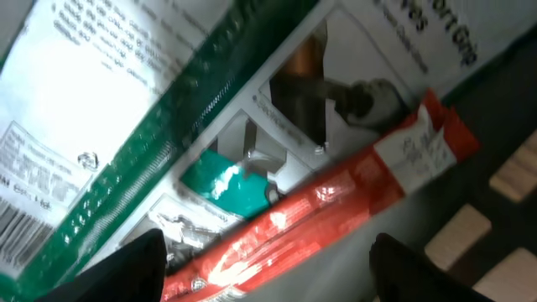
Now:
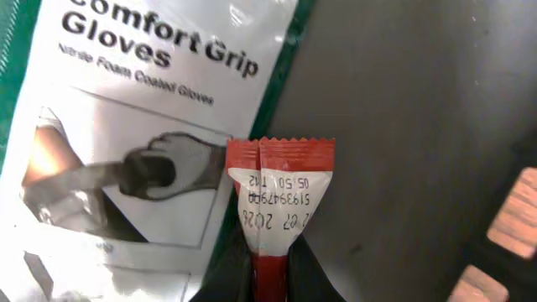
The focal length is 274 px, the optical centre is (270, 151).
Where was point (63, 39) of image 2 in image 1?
out of view
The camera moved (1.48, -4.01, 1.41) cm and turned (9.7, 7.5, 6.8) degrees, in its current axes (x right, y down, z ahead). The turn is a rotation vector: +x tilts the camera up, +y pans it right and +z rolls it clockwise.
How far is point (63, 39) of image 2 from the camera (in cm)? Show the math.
Same point in image 1: out of view, so can't triangulate
Depth by eye: about 6.8 cm
